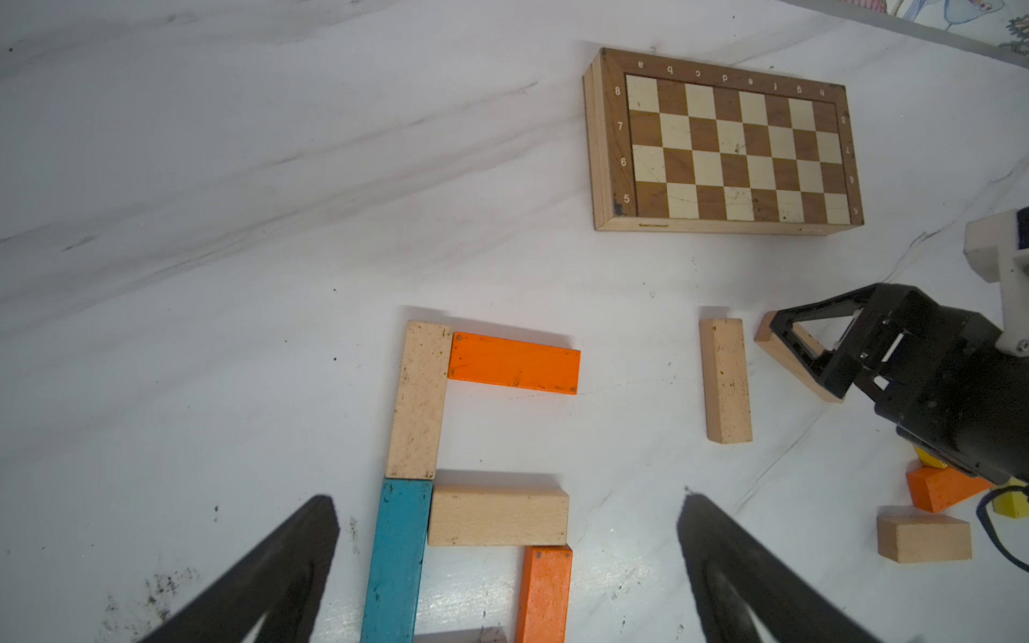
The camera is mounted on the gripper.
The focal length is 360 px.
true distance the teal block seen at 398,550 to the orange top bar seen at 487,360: 12 cm
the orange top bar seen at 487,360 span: 9 cm
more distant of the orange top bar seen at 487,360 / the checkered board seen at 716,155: the checkered board
